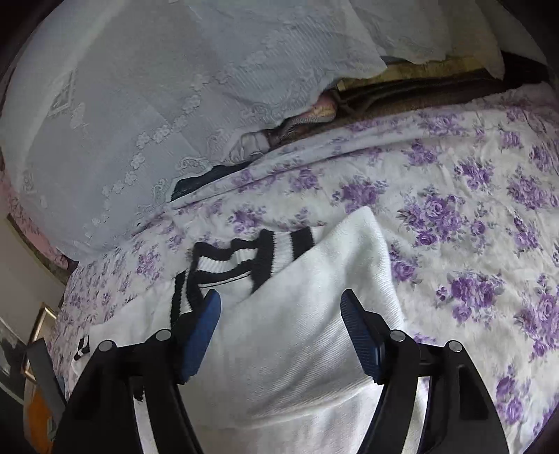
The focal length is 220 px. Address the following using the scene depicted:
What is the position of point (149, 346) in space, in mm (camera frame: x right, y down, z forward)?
(-52, 43, 65)

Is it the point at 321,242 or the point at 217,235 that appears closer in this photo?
the point at 321,242

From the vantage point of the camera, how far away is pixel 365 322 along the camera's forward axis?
3.27 inches

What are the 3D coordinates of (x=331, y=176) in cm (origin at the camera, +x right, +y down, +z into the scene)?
(6.2, -7.6, 25.4)

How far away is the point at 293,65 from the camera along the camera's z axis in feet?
0.99

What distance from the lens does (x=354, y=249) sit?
19.1 centimetres

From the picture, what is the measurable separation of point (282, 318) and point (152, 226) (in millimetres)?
447

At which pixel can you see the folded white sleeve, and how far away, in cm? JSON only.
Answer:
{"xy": [314, 265], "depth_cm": 19.7}

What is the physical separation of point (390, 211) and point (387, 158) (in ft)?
0.25

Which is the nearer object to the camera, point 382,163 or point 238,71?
point 382,163

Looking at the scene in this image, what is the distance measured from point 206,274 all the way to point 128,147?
0.45 m

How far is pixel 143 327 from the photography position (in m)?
0.26

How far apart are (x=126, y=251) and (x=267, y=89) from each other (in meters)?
0.50

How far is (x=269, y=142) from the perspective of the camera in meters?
0.44

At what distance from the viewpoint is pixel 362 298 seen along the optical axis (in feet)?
0.51

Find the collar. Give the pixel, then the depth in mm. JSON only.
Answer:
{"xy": [223, 262], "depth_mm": 284}

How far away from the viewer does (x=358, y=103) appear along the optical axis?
35.5 centimetres

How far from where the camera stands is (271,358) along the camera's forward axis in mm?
154

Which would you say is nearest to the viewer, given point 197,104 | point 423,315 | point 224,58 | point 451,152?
point 423,315
